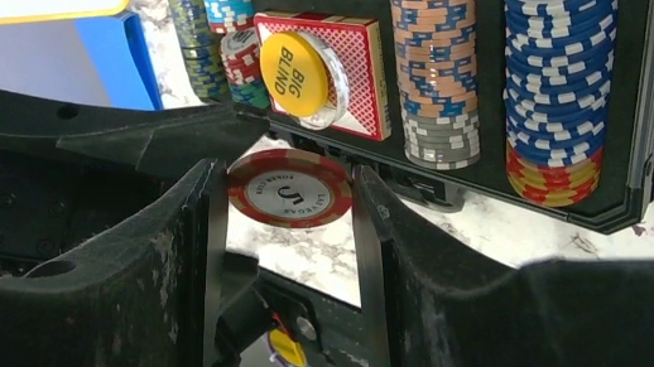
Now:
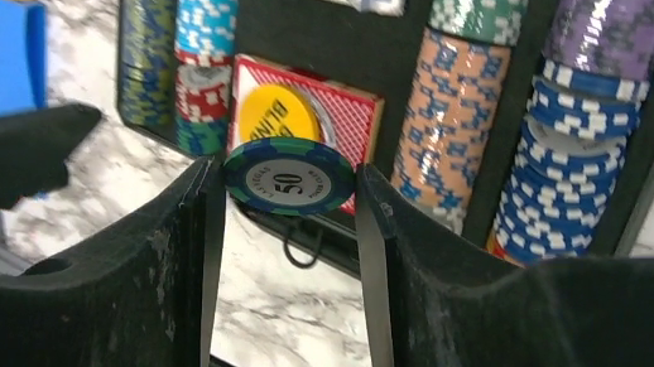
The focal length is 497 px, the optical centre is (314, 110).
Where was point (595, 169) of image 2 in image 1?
[578, 47]
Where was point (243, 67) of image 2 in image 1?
[260, 24]
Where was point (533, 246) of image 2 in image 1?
[538, 142]
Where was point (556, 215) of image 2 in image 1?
[547, 101]
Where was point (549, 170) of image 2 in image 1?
[530, 58]
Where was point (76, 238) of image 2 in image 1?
hidden
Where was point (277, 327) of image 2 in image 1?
hidden
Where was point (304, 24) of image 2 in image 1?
out of view
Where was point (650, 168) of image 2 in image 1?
[646, 26]
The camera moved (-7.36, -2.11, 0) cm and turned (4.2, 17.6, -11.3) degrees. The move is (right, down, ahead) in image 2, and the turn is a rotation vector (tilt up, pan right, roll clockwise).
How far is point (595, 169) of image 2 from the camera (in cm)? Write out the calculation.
In image 1: (578, 47)
Lens distortion: small
Without the rotation = (578, 47) rotated by (-4.2, -17.6, 11.3) degrees = (408, 122)
Disparity in x = 408 - 595 = -187 px
Pixels from centre = 408 - 314 = 94 px
Depth = (focal length * move right - pixels from centre * move ahead) / disparity = (497 * (-7.36) - 94 * 0) / (-187) = (-3657.92 - 0) / (-187) = -3657.92 / (-187) = 19.6 cm
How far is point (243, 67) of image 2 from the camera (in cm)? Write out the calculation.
In image 1: (260, 24)
Lens distortion: small
Without the rotation = (260, 24) rotated by (-4.2, -17.6, 11.3) degrees = (114, 31)
Disparity in x = 114 - 243 = -129 px
Pixels from centre = 114 - 314 = -200 px
Depth = (focal length * move right - pixels from centre * move ahead) / disparity = (497 * (-7.36) - (-200) * 0) / (-129) = (-3657.92 - 0) / (-129) = -3657.92 / (-129) = 28.4 cm
